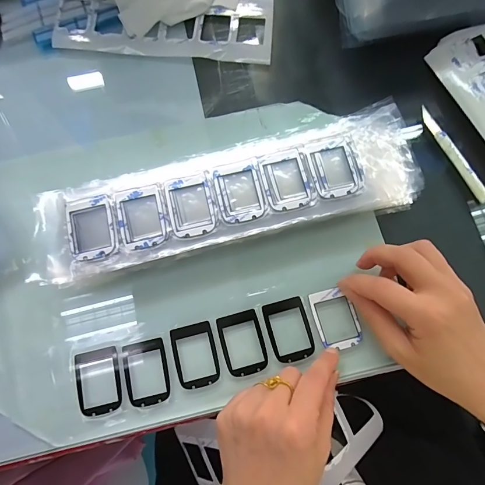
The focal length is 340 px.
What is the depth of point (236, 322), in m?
0.29
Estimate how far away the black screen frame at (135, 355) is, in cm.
28.7
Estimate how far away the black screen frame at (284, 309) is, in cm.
29.5
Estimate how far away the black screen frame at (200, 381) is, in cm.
29.0
